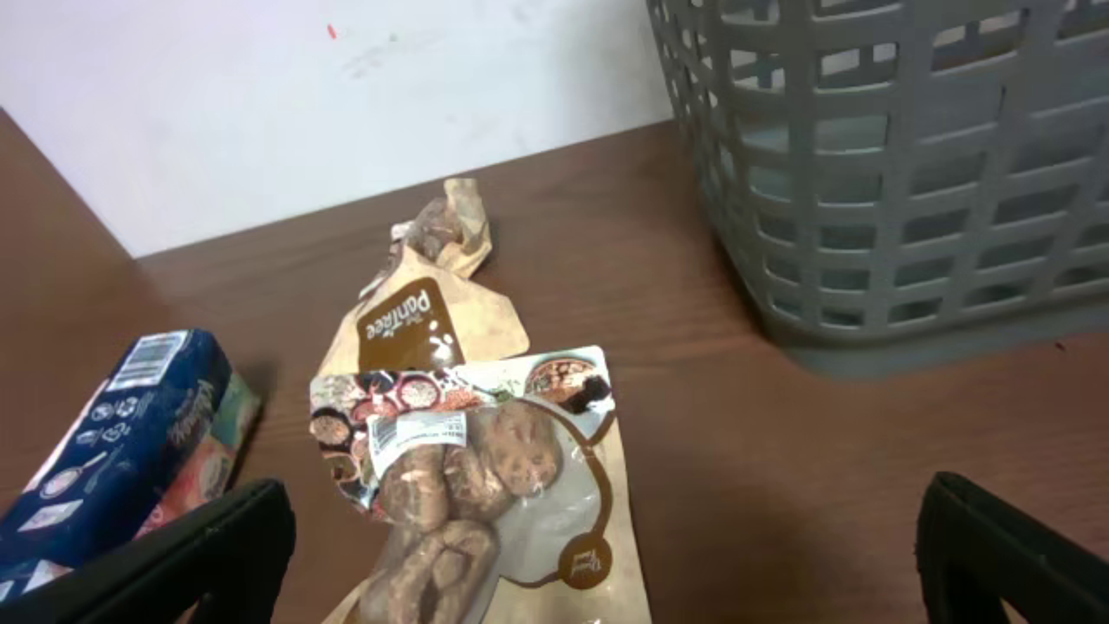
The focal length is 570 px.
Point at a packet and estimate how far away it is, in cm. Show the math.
Location: (487, 468)
Edges: (356, 502), (626, 483)
Apparent span = √((626 − 356)² + (502 − 483)²) = 271 px
Actual span ≈ 12.8 cm
Depth = focal length × actual span ÷ apparent span = 570 × 12.8 ÷ 271 = 26.9 cm
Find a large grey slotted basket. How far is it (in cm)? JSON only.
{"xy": [894, 122], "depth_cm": 17.4}
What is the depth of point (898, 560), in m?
0.22
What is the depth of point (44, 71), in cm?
55.8
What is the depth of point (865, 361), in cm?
28.0
